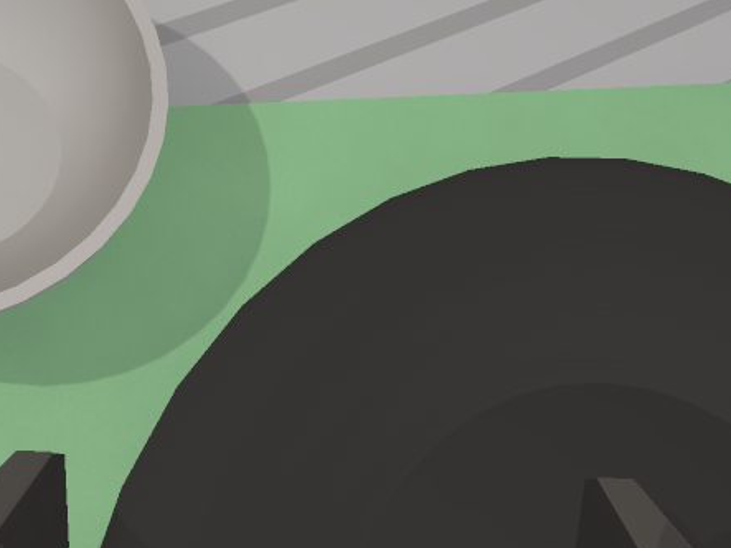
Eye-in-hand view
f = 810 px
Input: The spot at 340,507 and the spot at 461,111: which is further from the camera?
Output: spot at 461,111
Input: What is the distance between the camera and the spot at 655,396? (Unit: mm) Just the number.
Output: 193
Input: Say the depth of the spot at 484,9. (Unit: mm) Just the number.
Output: 224
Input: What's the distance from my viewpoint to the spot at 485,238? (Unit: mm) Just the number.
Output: 179
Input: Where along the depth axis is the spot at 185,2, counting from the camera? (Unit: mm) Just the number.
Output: 201
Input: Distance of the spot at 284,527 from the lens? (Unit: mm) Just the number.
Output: 157
